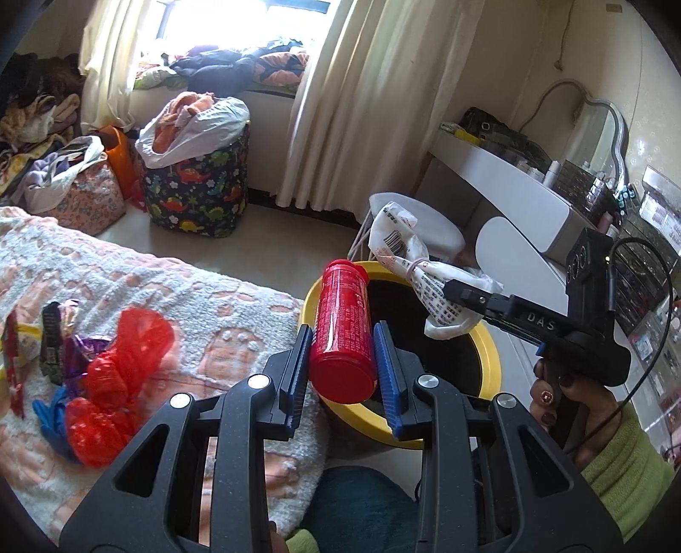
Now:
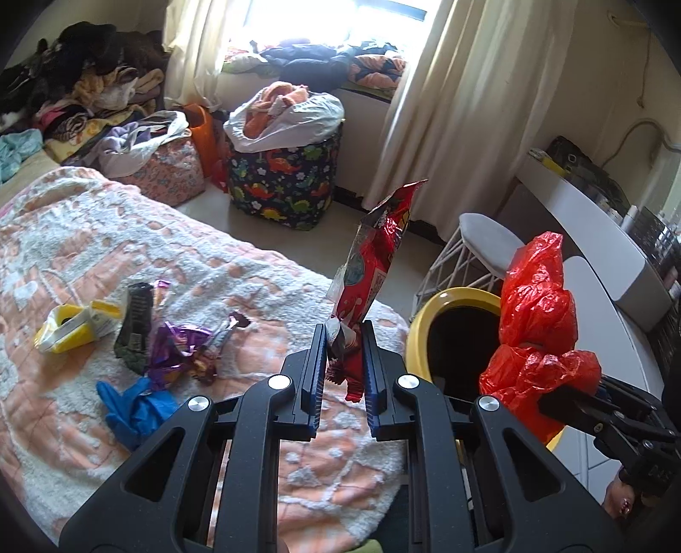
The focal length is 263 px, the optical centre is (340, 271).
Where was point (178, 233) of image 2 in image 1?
[85, 254]
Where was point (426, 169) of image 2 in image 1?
[335, 158]
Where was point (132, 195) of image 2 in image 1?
[49, 226]
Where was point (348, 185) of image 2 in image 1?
[261, 186]
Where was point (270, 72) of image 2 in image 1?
[178, 84]
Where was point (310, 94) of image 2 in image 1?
[215, 100]
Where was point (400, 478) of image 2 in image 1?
[319, 464]
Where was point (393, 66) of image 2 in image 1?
[298, 61]
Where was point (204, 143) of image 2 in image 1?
[120, 165]
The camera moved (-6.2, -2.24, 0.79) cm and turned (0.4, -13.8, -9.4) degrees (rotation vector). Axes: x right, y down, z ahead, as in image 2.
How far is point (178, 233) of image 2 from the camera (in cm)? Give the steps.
Match in image 1: (85, 254)
Lens distortion: too large to triangulate
Depth by eye ≈ 29.9 cm
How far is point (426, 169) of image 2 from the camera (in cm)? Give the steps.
Match in image 1: (335, 158)
Lens distortion: too large to triangulate
Depth by eye ≈ 113.0 cm
